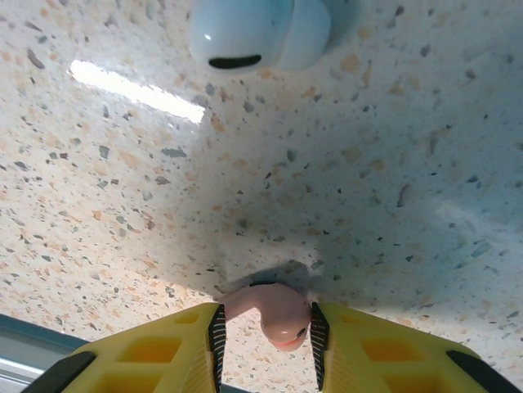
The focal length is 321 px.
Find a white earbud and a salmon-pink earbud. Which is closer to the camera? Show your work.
White earbud: pixel (258, 33), depth ≈ 4.8 cm
Salmon-pink earbud: pixel (273, 311), depth ≈ 8.9 cm
Compare the depths: 4.8 < 8.9
Closer: white earbud
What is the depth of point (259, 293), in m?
0.093
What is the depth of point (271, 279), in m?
0.095
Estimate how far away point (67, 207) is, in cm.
8.9
